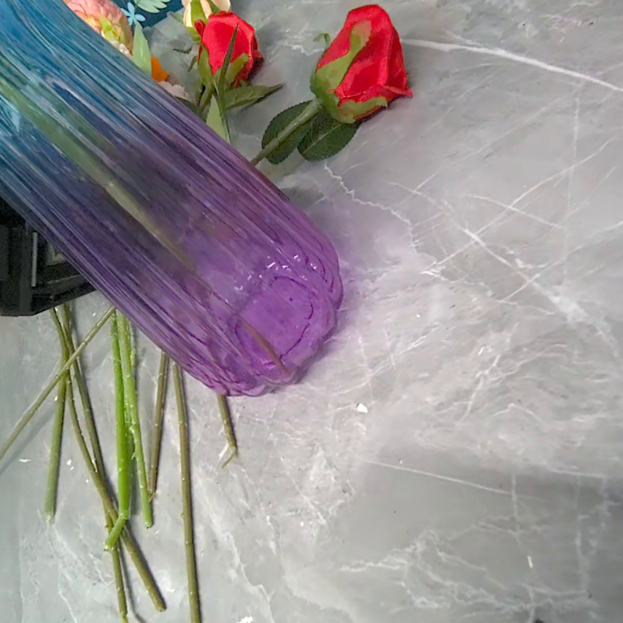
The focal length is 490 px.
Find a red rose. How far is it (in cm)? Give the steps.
Position in the image: (362, 75)
Opposite edges: (311, 86), (400, 44)
Span in pixels = sqrt((400 - 311)^2 + (86 - 44)^2) = 98 px
Physical span ≈ 5.8 cm
Distance = focal length * physical span / span in pixels = 490 * 5.8 / 98 = 29.0 cm
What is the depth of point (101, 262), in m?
0.198
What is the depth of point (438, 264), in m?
0.257
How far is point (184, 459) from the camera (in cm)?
29.8
